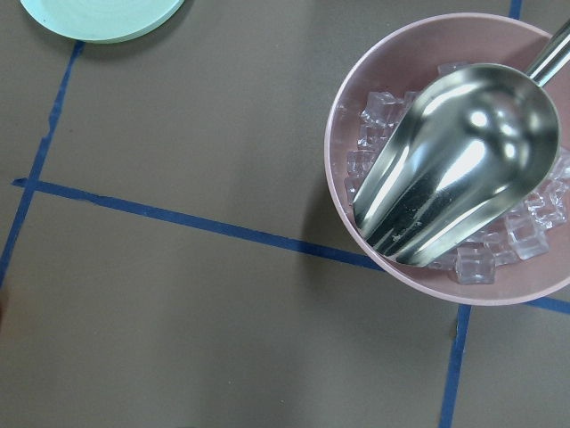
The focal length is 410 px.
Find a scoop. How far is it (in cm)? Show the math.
Position in the image: (474, 144)
Opposite edges: (433, 82), (517, 202)
Apparent span = sqrt((517 - 433)**2 + (202 - 82)**2) = 146 px
Physical span ~ 9.7 cm
Depth = focal length * physical span / apparent span = 410 * 9.7 / 146 = 27.2 cm
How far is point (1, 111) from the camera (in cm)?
39.3
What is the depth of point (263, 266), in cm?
36.2
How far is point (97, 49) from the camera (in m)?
0.400
